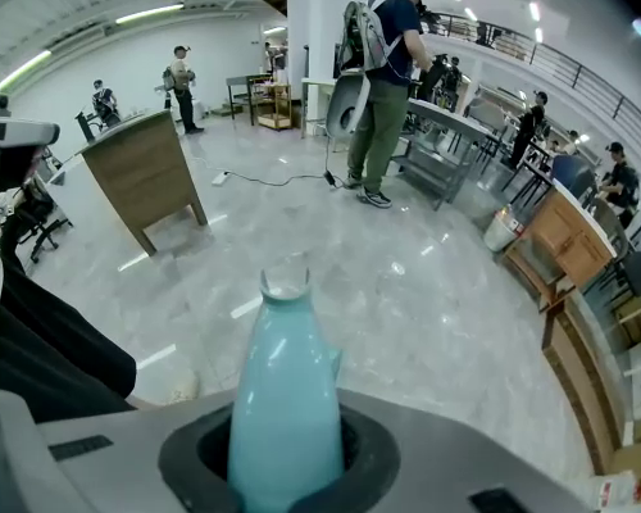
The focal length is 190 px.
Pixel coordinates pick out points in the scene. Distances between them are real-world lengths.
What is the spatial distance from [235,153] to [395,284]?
2.239m

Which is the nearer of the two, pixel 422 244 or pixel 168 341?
pixel 168 341

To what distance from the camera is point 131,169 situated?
0.668 m

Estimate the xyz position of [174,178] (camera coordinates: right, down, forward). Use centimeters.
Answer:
(-78.7, -46.7, 88.5)

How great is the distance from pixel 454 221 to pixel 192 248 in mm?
2096

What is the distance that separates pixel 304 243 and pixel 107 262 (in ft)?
4.740

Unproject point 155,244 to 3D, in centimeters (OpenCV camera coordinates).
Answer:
(-111.2, -12.2, 105.2)

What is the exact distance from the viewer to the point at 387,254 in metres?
1.223

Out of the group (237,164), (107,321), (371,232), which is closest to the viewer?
(107,321)

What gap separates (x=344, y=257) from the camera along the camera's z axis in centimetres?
115.8

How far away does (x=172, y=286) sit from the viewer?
87.0 cm

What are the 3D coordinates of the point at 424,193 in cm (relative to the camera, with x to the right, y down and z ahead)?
(105.3, -64.9, 188.9)

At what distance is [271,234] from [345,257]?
484 millimetres

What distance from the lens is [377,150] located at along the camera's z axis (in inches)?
51.17

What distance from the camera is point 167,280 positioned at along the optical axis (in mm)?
891

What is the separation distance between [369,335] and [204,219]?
4.087 ft

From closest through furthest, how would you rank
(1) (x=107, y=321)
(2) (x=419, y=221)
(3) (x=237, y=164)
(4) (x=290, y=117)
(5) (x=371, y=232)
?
(1) (x=107, y=321)
(5) (x=371, y=232)
(2) (x=419, y=221)
(3) (x=237, y=164)
(4) (x=290, y=117)

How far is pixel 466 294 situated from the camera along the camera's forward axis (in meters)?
1.111

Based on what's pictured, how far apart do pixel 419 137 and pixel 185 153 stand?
9.081 feet

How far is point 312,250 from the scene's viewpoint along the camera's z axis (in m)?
1.157

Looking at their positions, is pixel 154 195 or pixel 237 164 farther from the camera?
pixel 237 164

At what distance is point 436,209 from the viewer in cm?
167.6

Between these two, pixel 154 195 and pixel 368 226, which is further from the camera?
pixel 368 226
